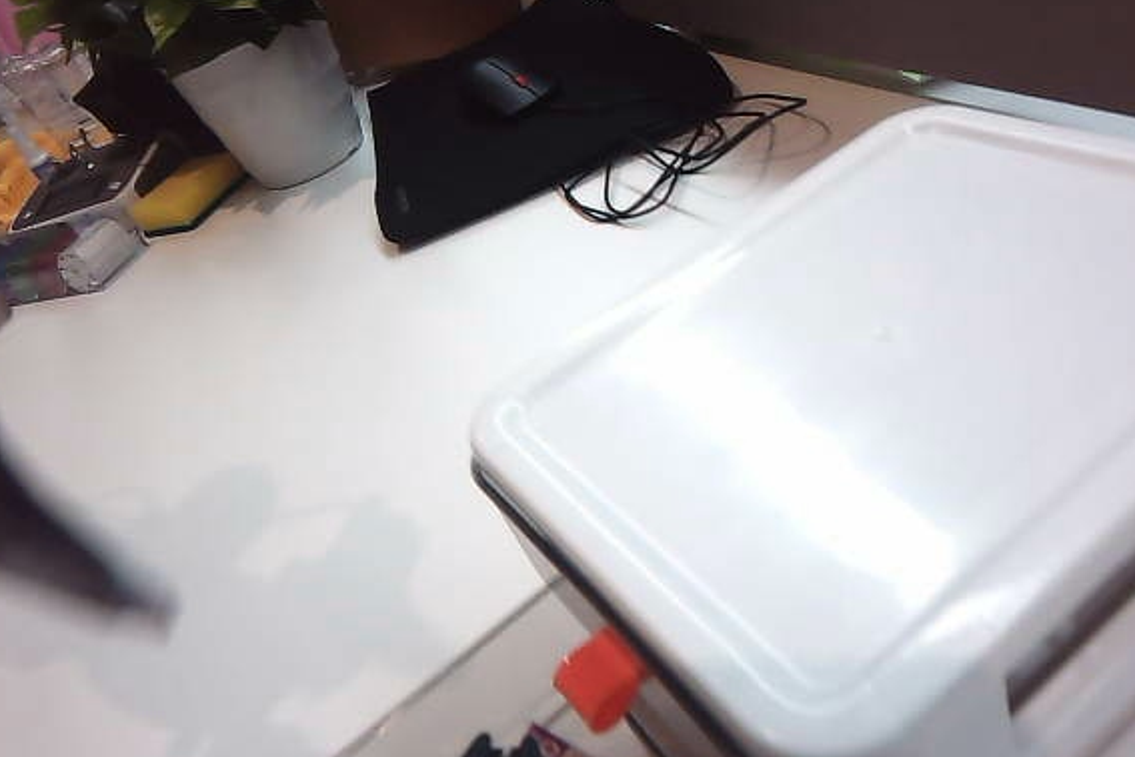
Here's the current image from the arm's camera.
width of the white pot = 5.0 in
